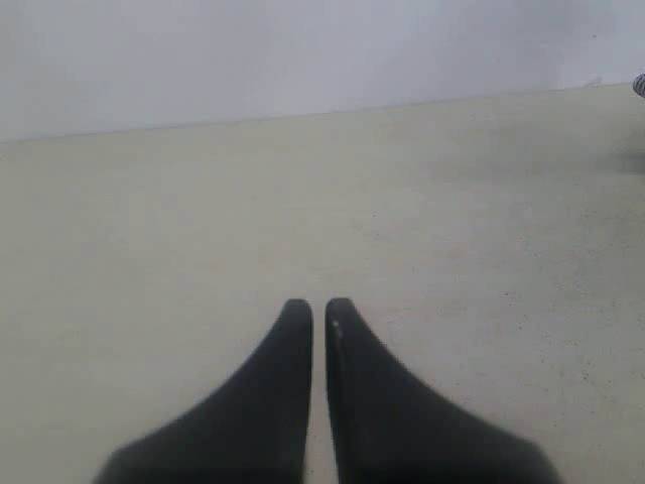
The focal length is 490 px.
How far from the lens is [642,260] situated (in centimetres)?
36.2

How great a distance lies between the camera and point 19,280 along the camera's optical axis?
38.7 centimetres

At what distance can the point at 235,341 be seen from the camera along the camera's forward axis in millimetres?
325

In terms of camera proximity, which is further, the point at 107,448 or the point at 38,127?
the point at 38,127

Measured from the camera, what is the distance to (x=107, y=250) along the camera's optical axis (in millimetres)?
411

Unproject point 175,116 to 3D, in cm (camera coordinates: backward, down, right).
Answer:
(-59.9, -12.4, -17.4)

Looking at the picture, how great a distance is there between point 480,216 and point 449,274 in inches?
3.07

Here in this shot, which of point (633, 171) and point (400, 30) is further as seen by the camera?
point (400, 30)

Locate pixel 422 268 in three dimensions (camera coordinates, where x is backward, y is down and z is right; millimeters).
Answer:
(-371, 37, 76)

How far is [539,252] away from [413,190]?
0.403ft

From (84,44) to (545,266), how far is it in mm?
511

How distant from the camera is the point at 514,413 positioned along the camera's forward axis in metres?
0.273

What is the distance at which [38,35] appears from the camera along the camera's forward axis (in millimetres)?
538

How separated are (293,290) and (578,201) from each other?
0.253 metres

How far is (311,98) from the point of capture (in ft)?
1.951

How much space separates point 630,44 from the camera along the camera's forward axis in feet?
1.908

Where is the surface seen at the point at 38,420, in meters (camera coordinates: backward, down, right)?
(-0.287, 0.115, -0.161)

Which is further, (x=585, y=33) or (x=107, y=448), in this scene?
(x=585, y=33)

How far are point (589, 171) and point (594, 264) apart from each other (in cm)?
12.8

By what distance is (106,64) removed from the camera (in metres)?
0.558

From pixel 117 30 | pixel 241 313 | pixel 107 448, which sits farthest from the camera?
pixel 117 30

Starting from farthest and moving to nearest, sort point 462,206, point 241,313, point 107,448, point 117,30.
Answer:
point 117,30 → point 462,206 → point 241,313 → point 107,448

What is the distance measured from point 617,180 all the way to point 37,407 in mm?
475
